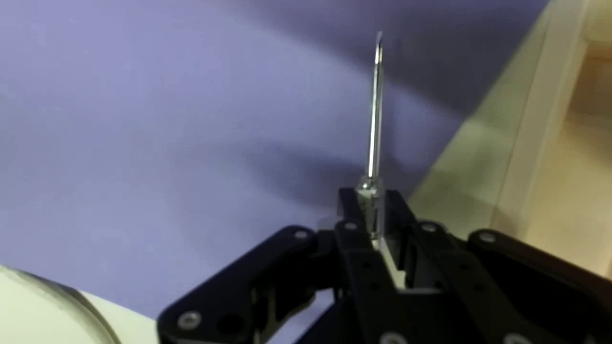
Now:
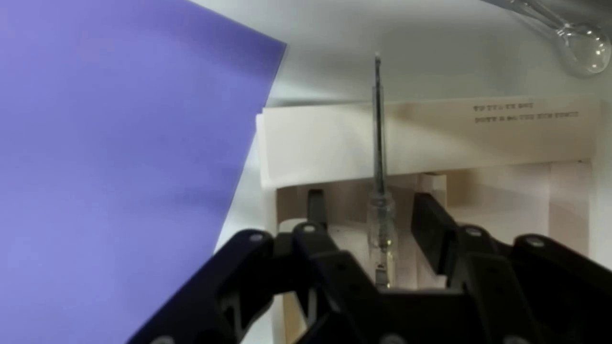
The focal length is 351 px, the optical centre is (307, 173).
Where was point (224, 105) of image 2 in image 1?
out of view
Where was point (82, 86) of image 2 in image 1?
out of view
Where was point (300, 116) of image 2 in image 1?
out of view
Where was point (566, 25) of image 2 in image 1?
out of view
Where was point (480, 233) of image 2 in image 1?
on the gripper
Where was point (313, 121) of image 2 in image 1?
out of view
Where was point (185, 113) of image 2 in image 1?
out of view
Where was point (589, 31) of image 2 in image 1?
out of view
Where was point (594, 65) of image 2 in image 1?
out of view
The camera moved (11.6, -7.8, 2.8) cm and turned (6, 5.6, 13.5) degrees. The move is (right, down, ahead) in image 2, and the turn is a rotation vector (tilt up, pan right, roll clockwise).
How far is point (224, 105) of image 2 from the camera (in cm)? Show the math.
In image 1: out of view, so can't triangulate
Depth by eye ≈ 18.0 cm
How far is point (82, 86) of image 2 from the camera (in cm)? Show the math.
In image 1: out of view, so can't triangulate
Depth by eye ≈ 16.5 cm
